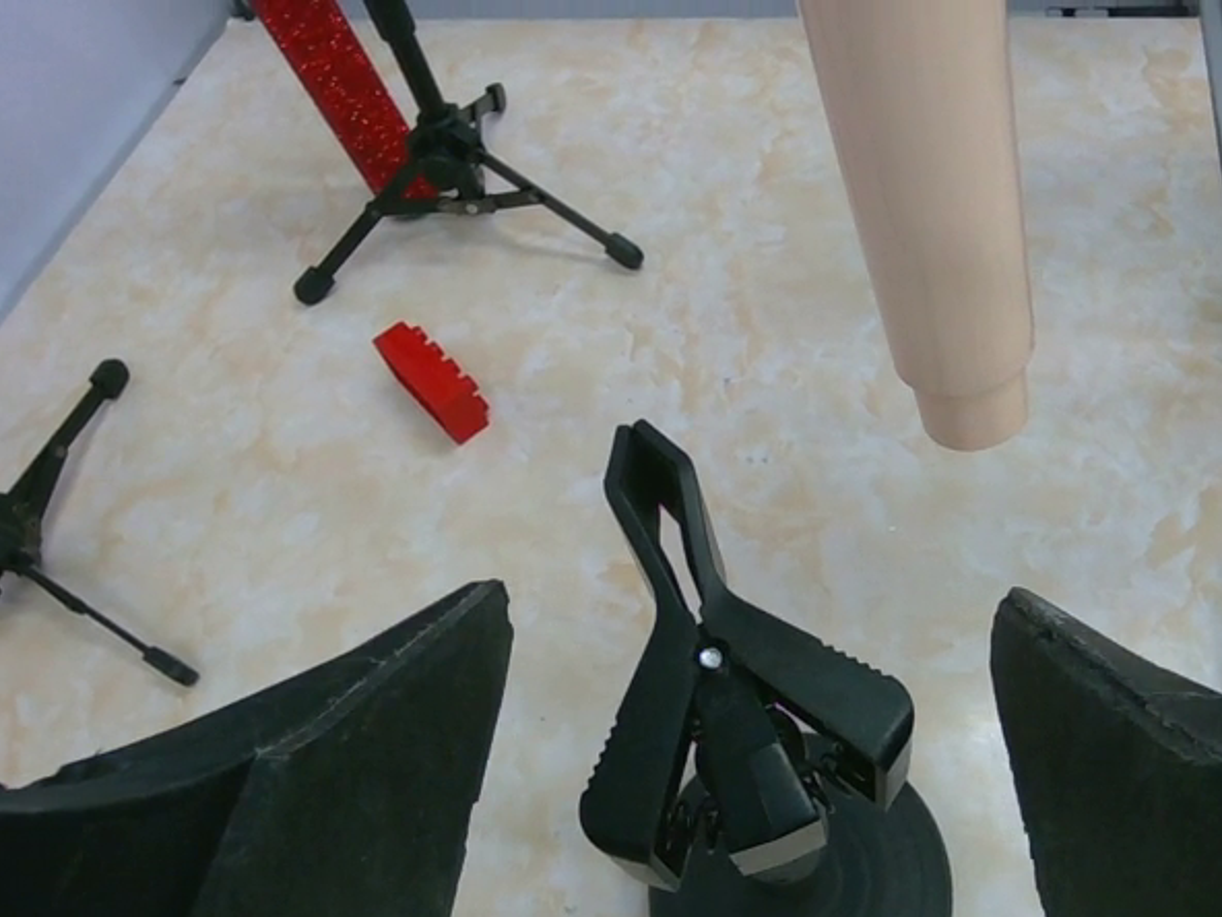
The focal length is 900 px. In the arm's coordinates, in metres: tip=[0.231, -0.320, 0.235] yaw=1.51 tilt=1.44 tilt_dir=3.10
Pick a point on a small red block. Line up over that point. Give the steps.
Small red block: at (430, 383)
Where the gripper would land: (828, 861)
Gap right in the picture: about -0.181 m
Gap up in the picture: about 0.216 m
Picture right, in the arm's axes = (cos(yaw), sin(yaw)) = (cos(1.51), sin(1.51)) = (0.061, 0.998)
Picture up, in the arm's axes = (-sin(yaw), cos(yaw)) = (-0.998, 0.061)
Move = gap right * picture right + gap up * picture up = -0.181 * (0.061, 0.998) + 0.216 * (-0.998, 0.061) = (-0.227, -0.167) m
New position = tip + move = (0.231, -0.320) + (-0.227, -0.167) = (0.004, -0.487) m
Length of the move = sqrt((-0.227)^2 + (-0.167)^2) = 0.282 m
Already lined up (within 0.02 m)? 0.282 >= 0.02, so no
